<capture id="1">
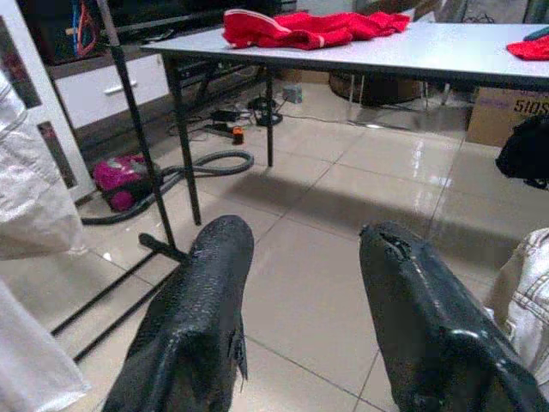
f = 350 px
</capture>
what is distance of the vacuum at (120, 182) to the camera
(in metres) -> 1.375
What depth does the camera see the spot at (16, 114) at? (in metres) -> 0.623
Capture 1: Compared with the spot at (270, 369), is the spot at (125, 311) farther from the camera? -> yes
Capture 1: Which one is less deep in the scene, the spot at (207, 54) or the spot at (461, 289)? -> spot at (461, 289)
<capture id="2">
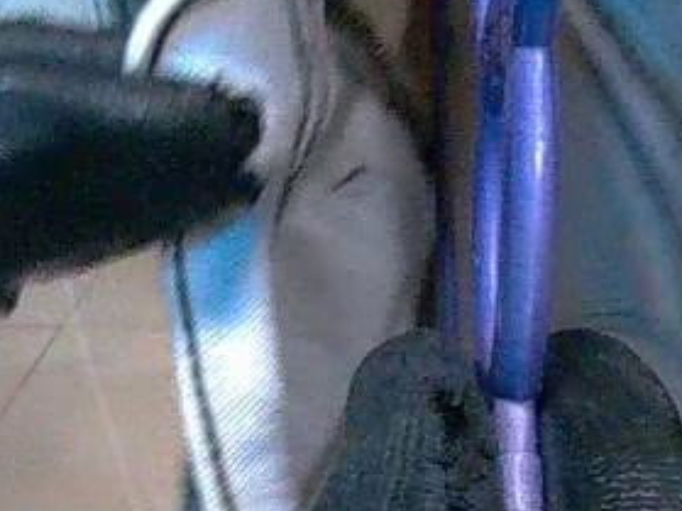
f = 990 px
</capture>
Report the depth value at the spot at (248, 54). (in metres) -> 0.133
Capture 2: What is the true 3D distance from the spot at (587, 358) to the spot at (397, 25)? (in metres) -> 0.096
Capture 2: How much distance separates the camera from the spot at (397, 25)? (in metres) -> 0.166
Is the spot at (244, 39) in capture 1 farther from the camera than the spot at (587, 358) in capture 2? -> yes
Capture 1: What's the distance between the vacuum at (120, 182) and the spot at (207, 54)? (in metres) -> 0.704
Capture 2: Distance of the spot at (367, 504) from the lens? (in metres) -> 0.067
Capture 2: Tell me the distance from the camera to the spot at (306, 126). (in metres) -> 0.146
